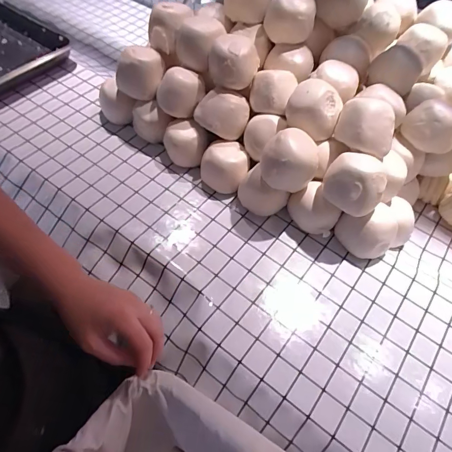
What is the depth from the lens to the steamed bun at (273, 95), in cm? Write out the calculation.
Edges: (251, 85), (297, 85)
Physical span across the line of sight ≈ 7.9 cm
Span in the image = 297 - 251 = 46 px
Focal length ≈ 370 px
Depth = focal length × physical span / span in the image = 370 × 7.9 / 46 = 63.5 cm
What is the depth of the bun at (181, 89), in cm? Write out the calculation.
Edges: (192, 71), (169, 115)
Physical span across the line of sight ≈ 9.0 cm
Span in the image = √((192 - 169)² + (115 - 71)²) = 50 px
Depth = focal length × physical span / span in the image = 370 × 9.0 / 50 = 66.6 cm
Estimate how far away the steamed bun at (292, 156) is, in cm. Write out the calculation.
Edges: (290, 127), (290, 192)
Physical span across the line of sight ≈ 10.3 cm
Span in the image = 192 - 127 = 65 px
Depth = focal length × physical span / span in the image = 370 × 10.3 / 65 = 58.6 cm
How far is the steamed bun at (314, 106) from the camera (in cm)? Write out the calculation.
Edges: (328, 83), (301, 129)
Physical span across the line of sight ≈ 8.7 cm
Span in the image = √((328 - 301)² + (129 - 83)²) = 53 px
Depth = focal length × physical span / span in the image = 370 × 8.7 / 53 = 60.7 cm
